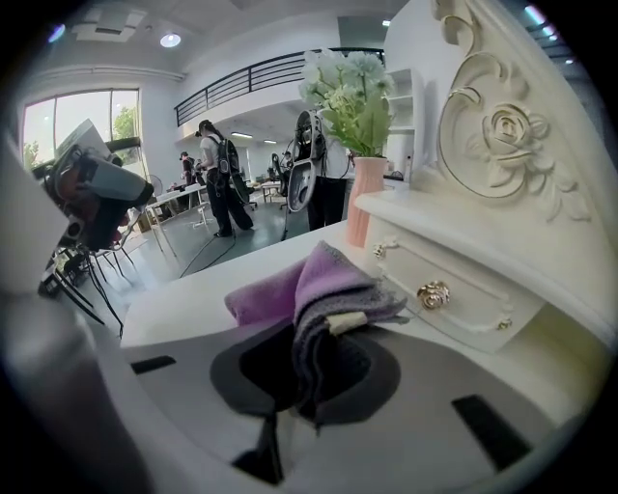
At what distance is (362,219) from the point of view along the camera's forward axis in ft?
0.643

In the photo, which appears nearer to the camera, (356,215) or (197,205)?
(356,215)

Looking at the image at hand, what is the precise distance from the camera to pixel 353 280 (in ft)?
0.284

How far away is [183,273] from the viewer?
53.55 inches

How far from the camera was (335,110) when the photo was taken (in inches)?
5.27

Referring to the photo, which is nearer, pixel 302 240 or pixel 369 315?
pixel 369 315

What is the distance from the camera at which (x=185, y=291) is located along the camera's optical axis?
0.147 metres

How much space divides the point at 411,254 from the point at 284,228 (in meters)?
2.196

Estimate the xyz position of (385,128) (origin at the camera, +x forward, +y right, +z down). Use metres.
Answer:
(0.138, 0.095, -0.143)

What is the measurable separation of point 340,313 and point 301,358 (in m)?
0.042

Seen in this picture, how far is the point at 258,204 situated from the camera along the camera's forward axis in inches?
140.04

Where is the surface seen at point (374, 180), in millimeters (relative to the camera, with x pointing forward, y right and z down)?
(173, 87, -84)

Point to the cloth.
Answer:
[313,284]

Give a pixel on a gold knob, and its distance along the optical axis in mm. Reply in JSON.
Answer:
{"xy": [434, 292], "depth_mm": 84}

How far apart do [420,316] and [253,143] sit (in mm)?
5283

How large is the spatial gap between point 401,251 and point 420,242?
0.79 inches

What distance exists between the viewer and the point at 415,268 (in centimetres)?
10.2

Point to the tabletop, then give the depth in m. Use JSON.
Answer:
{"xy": [183, 304], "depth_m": 0.130}

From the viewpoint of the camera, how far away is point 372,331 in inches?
2.89
